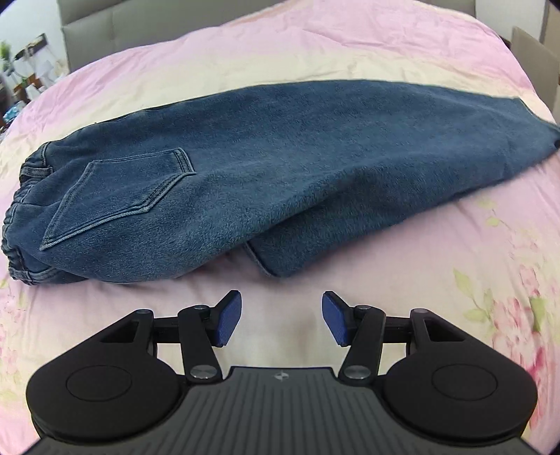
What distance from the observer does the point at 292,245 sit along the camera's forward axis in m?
0.175

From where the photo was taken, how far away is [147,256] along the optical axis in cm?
16.7

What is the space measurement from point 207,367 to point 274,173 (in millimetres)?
171

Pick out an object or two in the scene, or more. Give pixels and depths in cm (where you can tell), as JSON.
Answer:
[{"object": "pocket", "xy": [118, 196]}, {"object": "pants", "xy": [280, 158]}, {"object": "bedcover", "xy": [455, 245], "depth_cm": 19.0}]

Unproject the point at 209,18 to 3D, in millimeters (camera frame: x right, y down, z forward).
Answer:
(-261, -803, 711)

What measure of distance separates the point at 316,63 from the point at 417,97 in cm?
20.3

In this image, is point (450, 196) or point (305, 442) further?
point (450, 196)

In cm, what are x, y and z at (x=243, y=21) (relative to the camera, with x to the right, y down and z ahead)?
(-11.2, -65.7, 61.3)

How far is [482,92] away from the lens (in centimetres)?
38.5

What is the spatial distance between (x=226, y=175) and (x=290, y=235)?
7.2 centimetres

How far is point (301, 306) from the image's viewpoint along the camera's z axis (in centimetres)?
16.8

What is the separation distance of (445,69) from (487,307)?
55.8 cm

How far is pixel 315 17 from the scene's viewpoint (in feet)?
1.853

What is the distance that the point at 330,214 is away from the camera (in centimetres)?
18.2

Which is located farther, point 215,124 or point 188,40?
point 188,40

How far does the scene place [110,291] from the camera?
6.99 inches

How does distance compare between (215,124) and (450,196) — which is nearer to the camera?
(450,196)

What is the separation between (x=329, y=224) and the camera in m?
0.181
